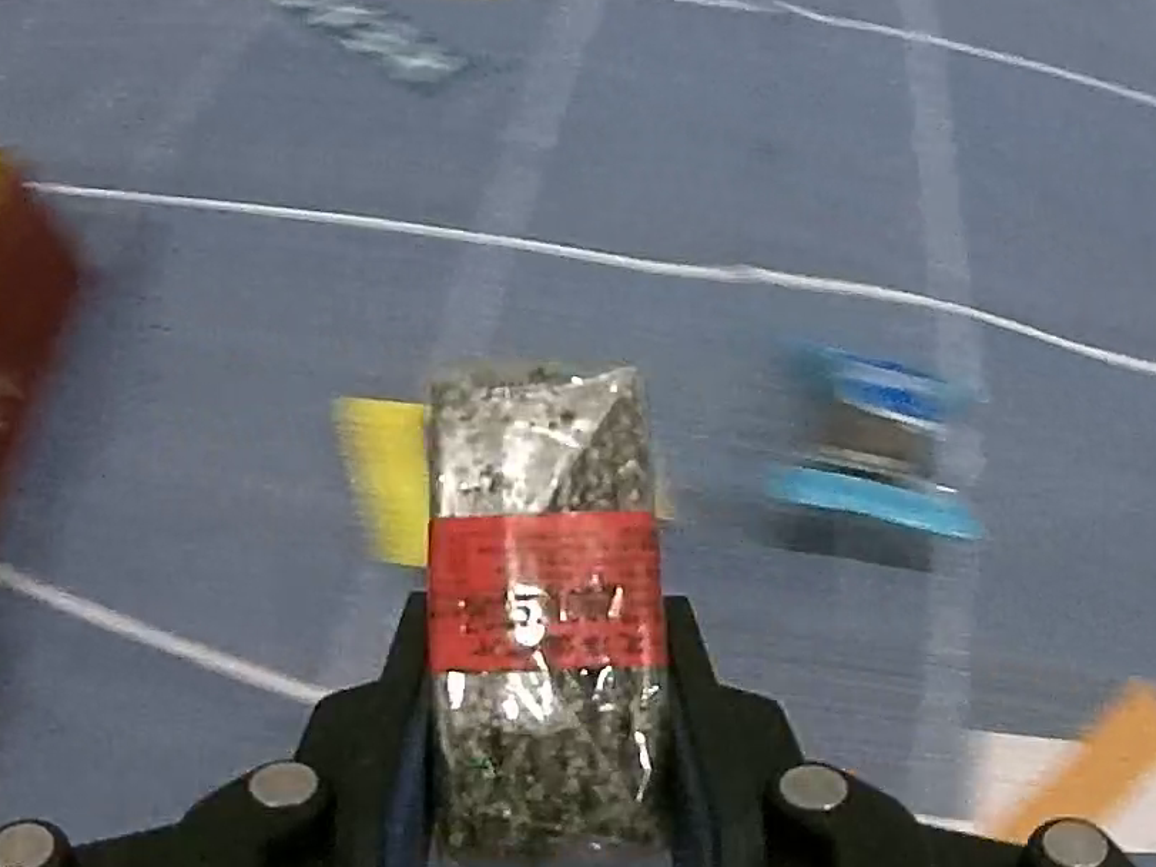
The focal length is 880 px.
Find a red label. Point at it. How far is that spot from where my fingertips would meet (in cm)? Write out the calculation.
Where the fingertips would meet: pixel (549, 627), depth ≈ 12.9 cm
Red label: pixel (525, 593), depth ≈ 9.6 cm
Forward = object depth - fingertip depth = 9.6 - 12.9 = -3.3 cm
Right of the fingertips ≈ -0.3 cm
Down from the fingertips ≈ -1.3 cm
Distance = √(forward² + right² + down²) = √((-3.3)² + (-0.3)² + (-1.3)²) = 3.6 cm
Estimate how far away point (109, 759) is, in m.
0.167
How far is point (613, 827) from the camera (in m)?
0.087
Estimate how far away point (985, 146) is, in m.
0.239
